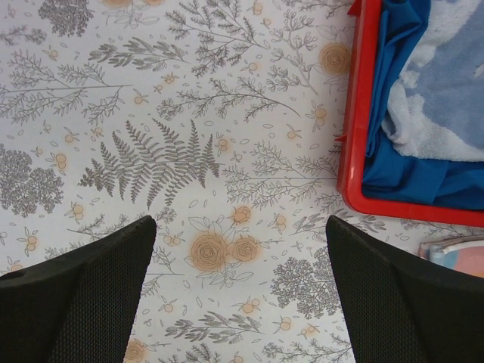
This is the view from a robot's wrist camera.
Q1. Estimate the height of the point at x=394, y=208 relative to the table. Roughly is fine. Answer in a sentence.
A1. Relative to the table, the height of the point at x=394, y=208 is 8cm.

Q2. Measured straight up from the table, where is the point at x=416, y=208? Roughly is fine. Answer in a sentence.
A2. The point at x=416, y=208 is 8cm above the table.

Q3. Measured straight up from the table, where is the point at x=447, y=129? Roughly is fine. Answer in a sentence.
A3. Relative to the table, the height of the point at x=447, y=129 is 5cm.

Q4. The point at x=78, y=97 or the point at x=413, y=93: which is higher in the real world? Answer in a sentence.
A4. The one that's higher is the point at x=413, y=93.

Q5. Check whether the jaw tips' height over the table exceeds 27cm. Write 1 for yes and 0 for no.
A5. 0

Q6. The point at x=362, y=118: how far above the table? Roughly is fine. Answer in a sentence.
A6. Measured up from the table, the point at x=362, y=118 is at 8cm.

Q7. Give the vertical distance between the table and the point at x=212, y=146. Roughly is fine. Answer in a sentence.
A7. Measured up from the table, the point at x=212, y=146 is at 0cm.

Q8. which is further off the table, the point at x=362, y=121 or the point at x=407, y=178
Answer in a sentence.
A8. Of the point at x=362, y=121 and the point at x=407, y=178, the point at x=362, y=121 is higher.

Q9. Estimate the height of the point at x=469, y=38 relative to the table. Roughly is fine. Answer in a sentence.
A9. Relative to the table, the height of the point at x=469, y=38 is 7cm.

